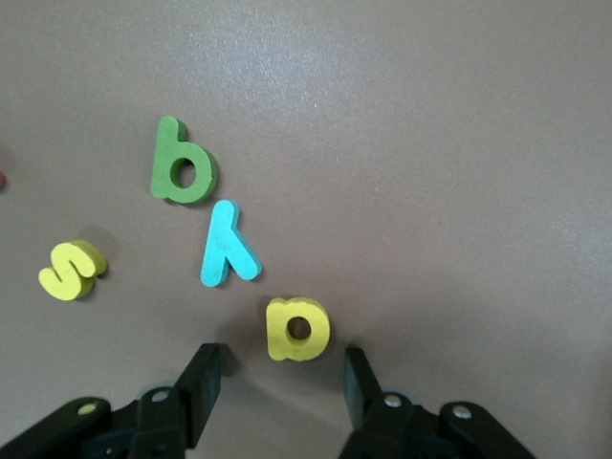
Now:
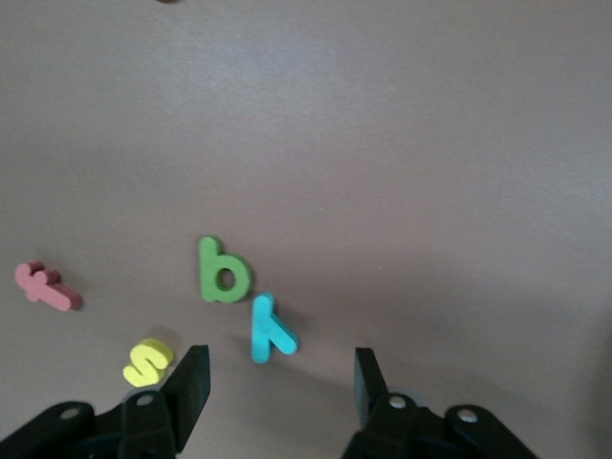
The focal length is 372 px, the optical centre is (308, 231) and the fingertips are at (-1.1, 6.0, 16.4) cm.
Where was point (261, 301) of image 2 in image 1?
[223, 208]
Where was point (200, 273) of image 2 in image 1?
[153, 159]
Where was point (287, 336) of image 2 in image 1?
[248, 256]
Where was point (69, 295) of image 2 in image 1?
out of view
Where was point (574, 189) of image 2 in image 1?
out of view
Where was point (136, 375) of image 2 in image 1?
[54, 281]
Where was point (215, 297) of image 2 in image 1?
[167, 194]
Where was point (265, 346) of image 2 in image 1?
[219, 265]
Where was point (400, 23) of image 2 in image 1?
out of view
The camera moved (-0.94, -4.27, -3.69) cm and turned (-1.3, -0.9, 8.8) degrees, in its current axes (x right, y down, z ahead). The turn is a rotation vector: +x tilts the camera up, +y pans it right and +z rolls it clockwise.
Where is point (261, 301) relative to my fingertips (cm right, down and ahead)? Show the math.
Same point in image 1: (223, 208)
Lens distortion: small
With the camera's turn undone = (223, 208) rotated by (1.3, 0.9, -8.8) degrees = (226, 212)
Shift in y = 212 - 301 = -89 px
Pixels from centre = 212 - 231 = -19 px
Depth = (focal length * move down - pixels from centre * move ahead) / shift = (372 * (-4.27) - (-19) * (-3.69)) / (-89) = (-1588.44 - 70.11) / (-89) = -1658.55 / (-89) = 18.6 cm
Right of the camera = (x - centre x) * depth / focal length = (261 - 308) * 18.6 / 372 = -2.4 cm
Down from the camera = (y - centre y) * depth / focal length = (301 - 231) * 18.6 / 372 = 3.5 cm
Offset = (right, down, depth) - fingertips = (-2.4, 3.5, 18.6) - (-1.1, 6.0, 16.4) = (-1.3, -2.5, 2.2) cm
Between the fingers? no
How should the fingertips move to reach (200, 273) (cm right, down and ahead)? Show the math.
Same point in image 1: (153, 159)
Lens distortion: small
With the camera's turn undone = (153, 159) rotated by (1.3, 0.9, -8.8) degrees = (149, 175)
Shift in y = 175 - 273 = -98 px
Pixels from centre = 175 - 231 = -56 px
Depth = (focal length * move down - pixels from centre * move ahead) / shift = (372 * (-4.27) - (-56) * (-3.69)) / (-98) = (-1588.44 - 206.64) / (-98) = -1795.08 / (-98) = 18.3 cm
Right of the camera = (x - centre x) * depth / focal length = (200 - 308) * 18.3 / 372 = -5.3 cm
Down from the camera = (y - centre y) * depth / focal length = (273 - 231) * 18.3 / 372 = 2.1 cm
Offset = (right, down, depth) - fingertips = (-5.3, 2.1, 18.3) - (-1.1, 6.0, 16.4) = (-4.2, -3.9, 1.9) cm
Between the fingers? no
